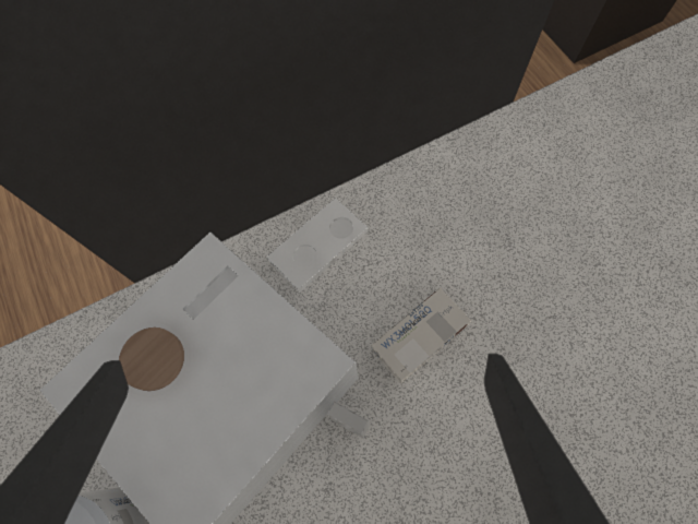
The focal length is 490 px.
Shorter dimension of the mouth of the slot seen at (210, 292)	1 cm
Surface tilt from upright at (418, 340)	90°
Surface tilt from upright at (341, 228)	90°
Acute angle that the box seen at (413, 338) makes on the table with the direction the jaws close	38°
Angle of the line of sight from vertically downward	22°
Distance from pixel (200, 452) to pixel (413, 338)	17 cm
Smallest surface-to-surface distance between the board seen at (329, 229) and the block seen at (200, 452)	2 cm
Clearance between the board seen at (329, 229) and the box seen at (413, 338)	7 cm
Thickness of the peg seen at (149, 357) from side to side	4 cm
